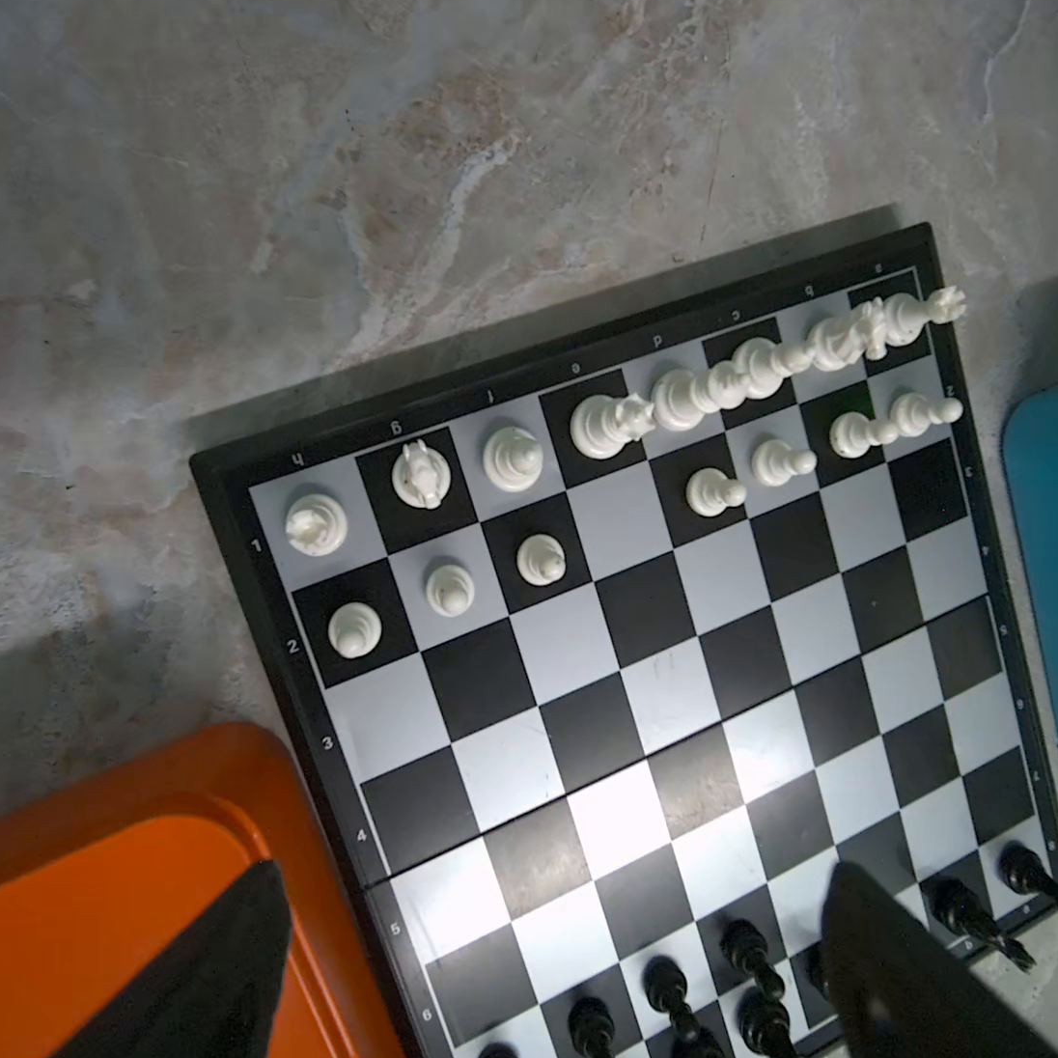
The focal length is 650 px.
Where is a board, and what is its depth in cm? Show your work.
Pixel: (601, 765)
Edge pixels: (322, 816), (1008, 598)
Size in pixels = √((1008 - 322)² + (816 - 598)²) = 720 px
Actual size ≈ 27.7 cm
Depth = focal length · actual size / size in pixels = 650 · 27.7 / 720 = 25.0 cm
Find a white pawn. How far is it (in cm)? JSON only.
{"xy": [775, 460], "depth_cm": 23.1}
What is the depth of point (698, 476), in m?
0.23
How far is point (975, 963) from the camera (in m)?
0.30
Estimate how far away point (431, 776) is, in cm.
22.0
